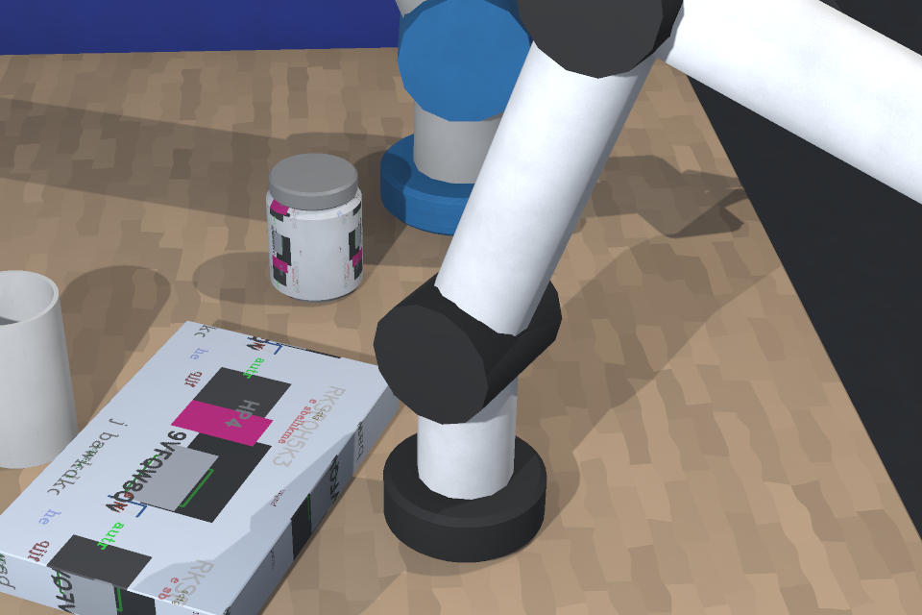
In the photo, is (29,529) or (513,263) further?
(29,529)

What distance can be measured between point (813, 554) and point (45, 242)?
2.120 feet

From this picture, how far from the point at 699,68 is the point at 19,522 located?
47.3cm

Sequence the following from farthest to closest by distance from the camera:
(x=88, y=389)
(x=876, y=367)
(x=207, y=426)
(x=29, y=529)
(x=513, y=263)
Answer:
(x=876, y=367) → (x=88, y=389) → (x=207, y=426) → (x=29, y=529) → (x=513, y=263)

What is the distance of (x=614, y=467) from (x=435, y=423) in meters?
0.160

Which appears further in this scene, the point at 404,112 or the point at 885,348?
the point at 885,348

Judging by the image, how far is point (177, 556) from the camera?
2.892ft

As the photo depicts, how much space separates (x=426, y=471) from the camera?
92.9 cm

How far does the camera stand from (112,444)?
96.6 centimetres

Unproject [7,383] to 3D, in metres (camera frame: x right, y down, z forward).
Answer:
(-0.280, 0.047, 0.960)

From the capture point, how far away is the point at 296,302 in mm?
1166

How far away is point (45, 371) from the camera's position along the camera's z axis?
97.0 centimetres

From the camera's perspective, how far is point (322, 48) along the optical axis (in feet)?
5.106

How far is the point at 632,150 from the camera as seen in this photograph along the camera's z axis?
1385mm

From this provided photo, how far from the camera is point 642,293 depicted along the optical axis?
1186 millimetres

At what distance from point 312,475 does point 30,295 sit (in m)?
0.223

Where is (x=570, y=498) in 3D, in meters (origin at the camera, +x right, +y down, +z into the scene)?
(0.069, 0.120, 0.983)
